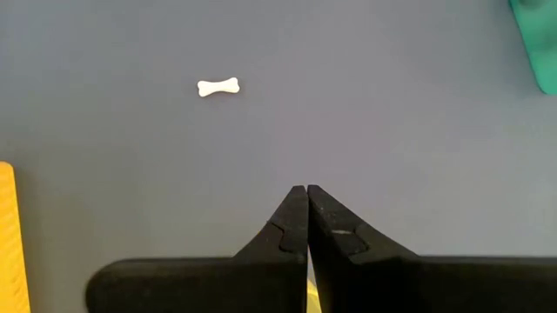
i need the depth for the white bone located at (218, 87)
Answer in metres. Reply in plain English.

The white bone located at (218, 87) is at a depth of 0.178 m.

Work out how far the spot at pixel (448, 236) is from the camera's viewpoint. Answer in metres. Reply in plain English.

The range from the camera to the spot at pixel (448, 236) is 0.234 m.

I'd like to know the distance between the white bone located at (218, 87) and the spot at pixel (123, 102). Answer in metres. Reply in plain English.

The segment joining the white bone located at (218, 87) and the spot at pixel (123, 102) has a length of 0.058 m.

